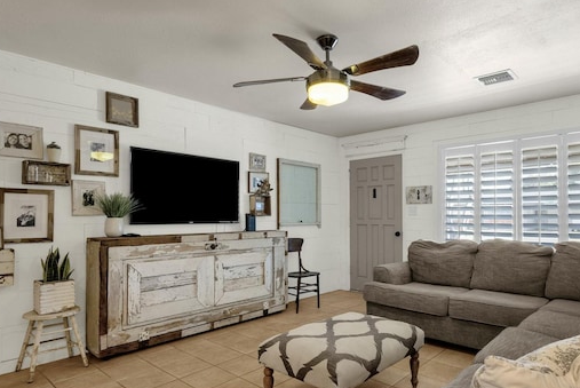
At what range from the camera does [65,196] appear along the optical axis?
3336 mm

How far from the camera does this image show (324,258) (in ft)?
18.8

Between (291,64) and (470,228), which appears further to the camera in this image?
(470,228)

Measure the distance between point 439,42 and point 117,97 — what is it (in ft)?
9.73

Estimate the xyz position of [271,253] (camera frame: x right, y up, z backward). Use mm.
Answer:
(-217, -742, -4470)

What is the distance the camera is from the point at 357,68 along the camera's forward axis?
2460mm

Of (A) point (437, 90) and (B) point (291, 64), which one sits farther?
(A) point (437, 90)

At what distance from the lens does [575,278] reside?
9.70ft

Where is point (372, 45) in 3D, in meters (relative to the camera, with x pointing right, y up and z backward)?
(0.64, 1.15, -2.82)

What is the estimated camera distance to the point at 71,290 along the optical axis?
305 centimetres

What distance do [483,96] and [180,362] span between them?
159 inches

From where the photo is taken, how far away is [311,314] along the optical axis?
4470 millimetres

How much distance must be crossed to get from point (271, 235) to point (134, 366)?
2033 mm

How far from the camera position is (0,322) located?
2.97m

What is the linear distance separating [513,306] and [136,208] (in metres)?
3.55

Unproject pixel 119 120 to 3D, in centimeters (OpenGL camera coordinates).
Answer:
(-165, 70, -368)

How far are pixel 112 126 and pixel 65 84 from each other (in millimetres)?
499

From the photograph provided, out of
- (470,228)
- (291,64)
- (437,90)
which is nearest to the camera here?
(291,64)

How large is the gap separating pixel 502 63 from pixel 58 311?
13.9 ft

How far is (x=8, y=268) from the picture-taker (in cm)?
295

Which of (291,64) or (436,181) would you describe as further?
(436,181)

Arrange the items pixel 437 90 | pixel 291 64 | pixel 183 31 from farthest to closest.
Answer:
pixel 437 90 > pixel 291 64 > pixel 183 31

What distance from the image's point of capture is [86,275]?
11.2ft
